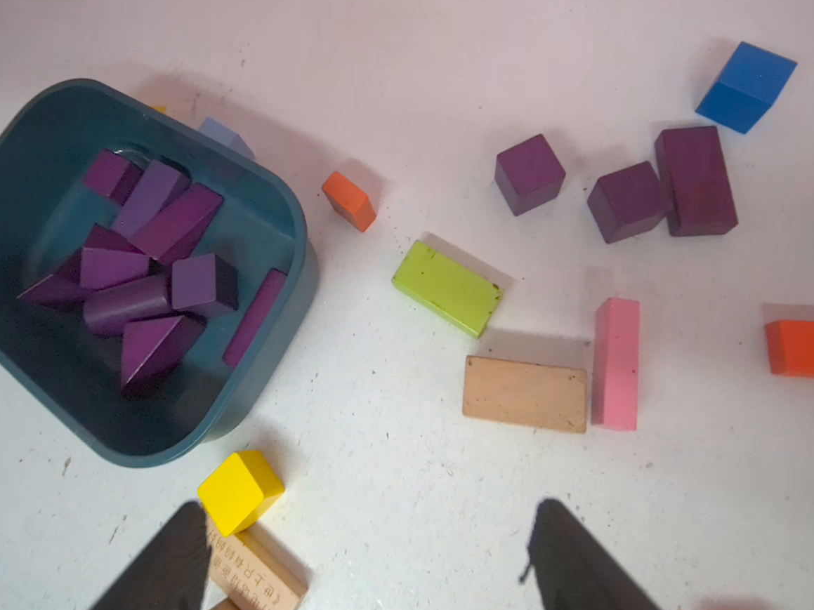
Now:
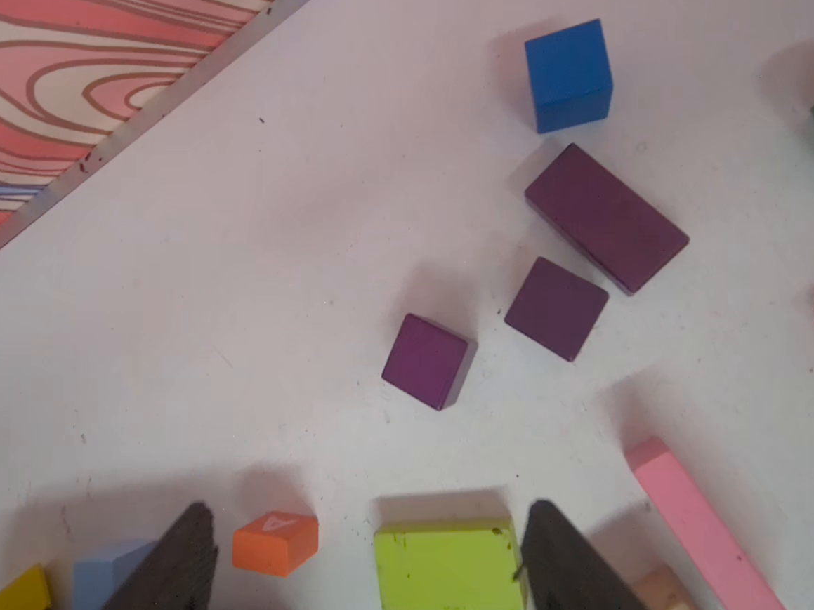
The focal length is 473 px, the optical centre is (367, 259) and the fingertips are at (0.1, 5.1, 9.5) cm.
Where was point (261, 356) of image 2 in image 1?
[407, 104]
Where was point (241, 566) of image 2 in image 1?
[326, 190]
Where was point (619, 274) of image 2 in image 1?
[680, 217]
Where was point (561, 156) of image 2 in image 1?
[702, 128]
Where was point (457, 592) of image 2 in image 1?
[447, 297]
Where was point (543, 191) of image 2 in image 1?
[674, 138]
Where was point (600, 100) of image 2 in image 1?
[753, 113]
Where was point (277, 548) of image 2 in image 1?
[357, 198]
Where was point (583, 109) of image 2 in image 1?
[737, 114]
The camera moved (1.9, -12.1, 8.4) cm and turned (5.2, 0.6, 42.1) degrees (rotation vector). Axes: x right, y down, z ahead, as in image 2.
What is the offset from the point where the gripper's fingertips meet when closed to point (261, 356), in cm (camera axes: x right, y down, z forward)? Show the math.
Same point in image 1: (407, 104)
Lens distortion: small, but non-square pixels can throw off triangulation
Depth ≈ 27.1 cm
Right of the camera ≈ -6.1 cm
Down from the camera ≈ 5.2 cm
From the fingertips = (right, down, depth) - fingertips = (-6.1, 5.2, 27.1) - (0.1, 5.1, 9.5) = (-6.2, 0.1, 17.6) cm
Is that point where the fingertips would close? no
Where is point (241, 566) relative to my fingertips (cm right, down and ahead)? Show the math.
Same point in image 1: (326, 190)
Lens distortion: small, but non-square pixels can throw off triangulation
Depth ≈ 22.1 cm
Right of the camera ≈ -5.8 cm
Down from the camera ≈ 13.4 cm
From the fingertips = (right, down, depth) - fingertips = (-5.8, 13.4, 22.1) - (0.1, 5.1, 9.5) = (-5.9, 8.3, 12.6) cm
Is that point where the fingertips would close? no
